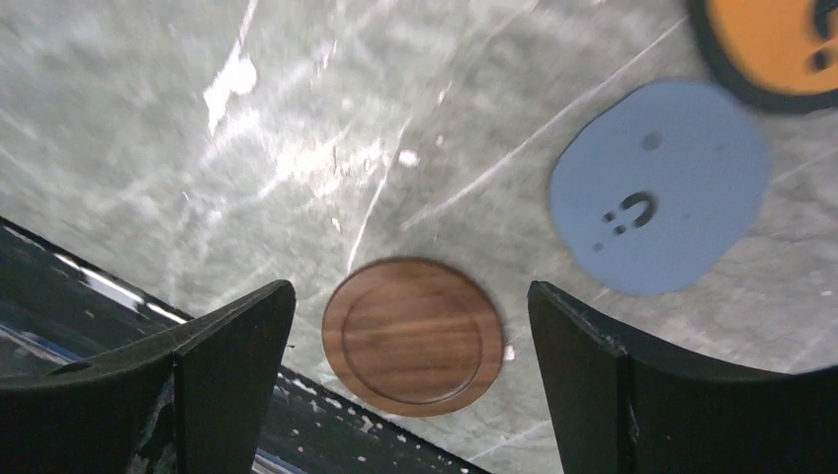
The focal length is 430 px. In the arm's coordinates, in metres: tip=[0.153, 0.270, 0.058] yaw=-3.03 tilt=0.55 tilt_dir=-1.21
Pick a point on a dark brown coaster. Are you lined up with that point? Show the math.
Dark brown coaster: at (411, 323)
Where the gripper would land: (431, 239)
Gap right in the image ≈ -0.010 m
Gap up in the image ≈ -0.042 m
Image right, in the arm's axes = (cos(yaw), sin(yaw)) = (cos(-3.03), sin(-3.03)) = (-0.994, -0.111)
Image up, in the arm's axes = (-sin(yaw), cos(yaw)) = (0.111, -0.994)
Move = gap right · image right + gap up · image up = -0.010 · (-0.994, -0.111) + (-0.042) · (0.111, -0.994) = (0.005, 0.043) m
New position = tip + move = (0.153, 0.270) + (0.005, 0.043) = (0.158, 0.313) m
Distance to move = √(0.005² + 0.043²) = 0.043 m
Lined up (within 0.02 m)? 0.043 ≥ 0.02, so no
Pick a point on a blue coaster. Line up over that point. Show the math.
Blue coaster: at (661, 173)
Where the gripper would land: (431, 239)
Gap right in the image ≈ 0.094 m
Gap up in the image ≈ 0.034 m
Image right, in the arm's axes = (cos(yaw), sin(yaw)) = (cos(-3.03), sin(-3.03)) = (-0.994, -0.111)
Image up, in the arm's axes = (-sin(yaw), cos(yaw)) = (0.111, -0.994)
Move = gap right · image right + gap up · image up = 0.094 · (-0.994, -0.111) + 0.034 · (0.111, -0.994) = (-0.090, -0.044) m
New position = tip + move = (0.153, 0.270) + (-0.090, -0.044) = (0.063, 0.226) m
Distance to move = √((-0.090)² + (-0.044)²) = 0.100 m
Lined up to begin with (within 0.02 m)? 0.100 ≥ 0.02, so no
